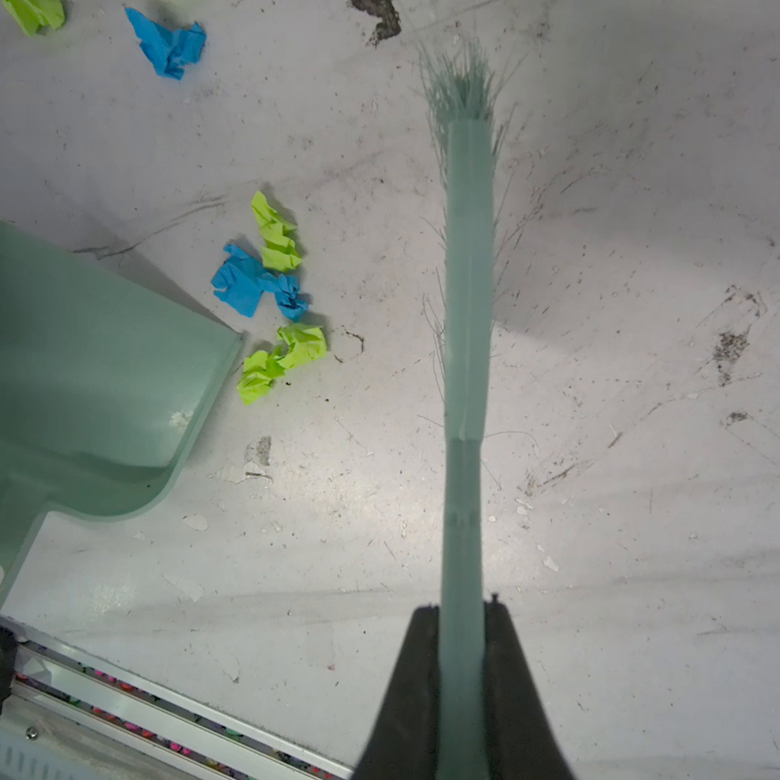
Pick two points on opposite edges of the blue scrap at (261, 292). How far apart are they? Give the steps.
Actual size ≈ 5.3 cm
Edges: (219, 269), (302, 314)
Apparent size = √((302 - 219)² + (314 - 269)²) = 94 px
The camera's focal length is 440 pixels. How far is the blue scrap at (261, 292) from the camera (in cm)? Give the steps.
Depth = focal length · actual size / apparent size = 440 · 5.3 / 94 = 24.8 cm
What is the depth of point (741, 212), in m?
0.226
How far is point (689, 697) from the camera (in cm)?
26.5
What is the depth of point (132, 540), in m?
0.302
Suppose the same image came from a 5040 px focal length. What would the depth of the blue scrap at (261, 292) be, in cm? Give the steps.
Depth = focal length · actual size / apparent size = 5040 · 5.3 / 94 = 284.2 cm
